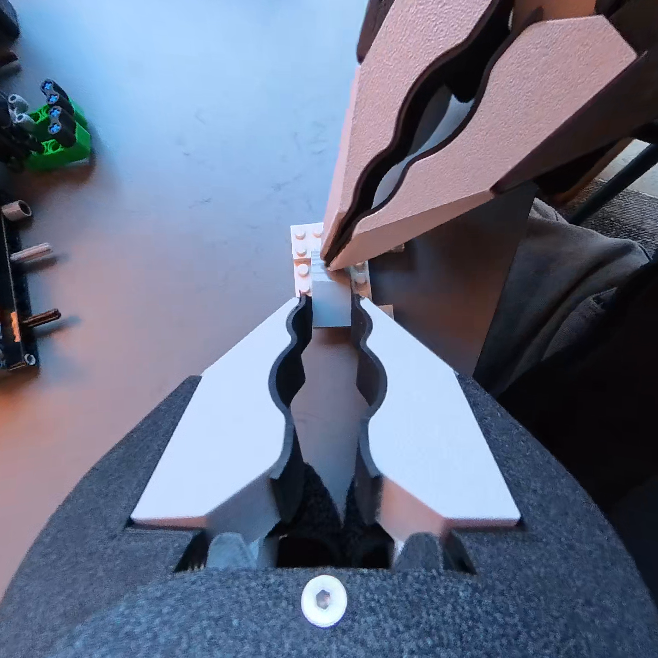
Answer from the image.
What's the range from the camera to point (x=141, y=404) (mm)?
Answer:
It's roughly 156 mm from the lens.
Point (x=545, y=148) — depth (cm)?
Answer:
That's 10.2 cm.
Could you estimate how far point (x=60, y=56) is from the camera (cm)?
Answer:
I'd say 20.2 cm.
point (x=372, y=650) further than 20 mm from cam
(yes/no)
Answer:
Yes.
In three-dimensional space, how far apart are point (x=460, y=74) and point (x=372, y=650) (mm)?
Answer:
About 147 mm, straight-line.
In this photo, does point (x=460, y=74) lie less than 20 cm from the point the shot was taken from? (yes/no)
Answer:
Yes.
